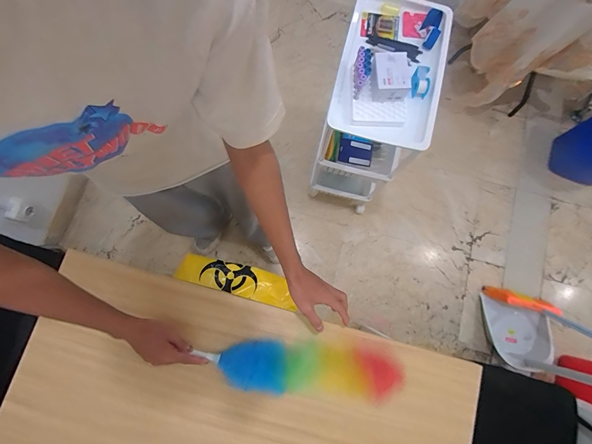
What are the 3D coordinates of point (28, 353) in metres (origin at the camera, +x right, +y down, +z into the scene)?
(-0.514, 0.254, 0.573)

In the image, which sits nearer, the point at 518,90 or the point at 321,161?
the point at 321,161

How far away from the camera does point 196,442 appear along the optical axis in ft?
1.83

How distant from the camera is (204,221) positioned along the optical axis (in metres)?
1.00

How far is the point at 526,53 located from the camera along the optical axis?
1086 mm

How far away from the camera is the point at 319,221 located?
1349 millimetres

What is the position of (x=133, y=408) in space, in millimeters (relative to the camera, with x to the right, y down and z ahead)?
(-310, 356, 567)

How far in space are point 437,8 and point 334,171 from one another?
0.53 meters

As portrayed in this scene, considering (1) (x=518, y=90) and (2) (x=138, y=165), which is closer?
(2) (x=138, y=165)

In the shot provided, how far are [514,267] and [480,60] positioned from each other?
2.936 feet

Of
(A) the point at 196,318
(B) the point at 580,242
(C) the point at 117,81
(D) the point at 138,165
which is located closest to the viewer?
(C) the point at 117,81

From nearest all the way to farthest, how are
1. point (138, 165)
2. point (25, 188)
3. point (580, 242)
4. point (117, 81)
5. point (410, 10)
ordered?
point (117, 81)
point (138, 165)
point (410, 10)
point (25, 188)
point (580, 242)

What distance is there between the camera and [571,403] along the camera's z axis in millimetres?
868

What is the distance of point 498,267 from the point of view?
4.328ft

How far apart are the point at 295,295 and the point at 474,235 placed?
1175 mm

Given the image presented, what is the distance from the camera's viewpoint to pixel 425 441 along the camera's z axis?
56.6 cm

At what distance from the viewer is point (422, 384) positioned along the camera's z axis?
580mm

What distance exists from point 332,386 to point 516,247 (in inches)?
48.58

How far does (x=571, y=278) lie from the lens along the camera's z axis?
131.2 centimetres

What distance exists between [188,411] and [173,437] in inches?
2.03

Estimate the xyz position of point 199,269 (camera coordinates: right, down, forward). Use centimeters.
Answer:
(-28.7, 14.2, 88.9)

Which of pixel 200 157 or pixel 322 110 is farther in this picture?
pixel 322 110

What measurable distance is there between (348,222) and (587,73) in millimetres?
1017
